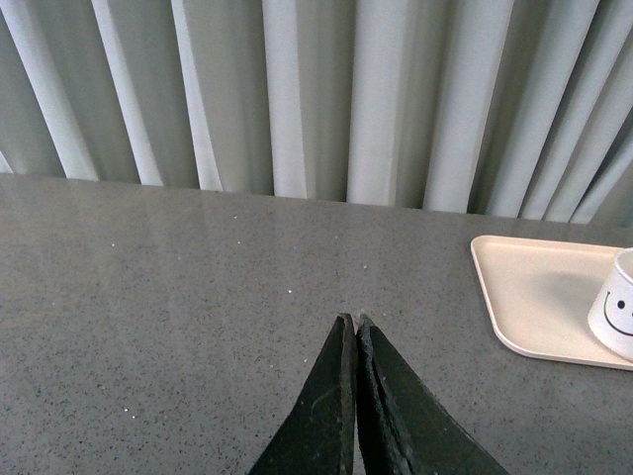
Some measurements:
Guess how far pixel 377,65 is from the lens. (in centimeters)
~54.0 cm

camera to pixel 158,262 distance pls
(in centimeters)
~52.2 cm

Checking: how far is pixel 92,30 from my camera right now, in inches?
~23.8 in

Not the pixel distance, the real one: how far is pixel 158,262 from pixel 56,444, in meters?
~0.250 m

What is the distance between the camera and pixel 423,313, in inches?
~17.6 in

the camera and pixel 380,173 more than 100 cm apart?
no

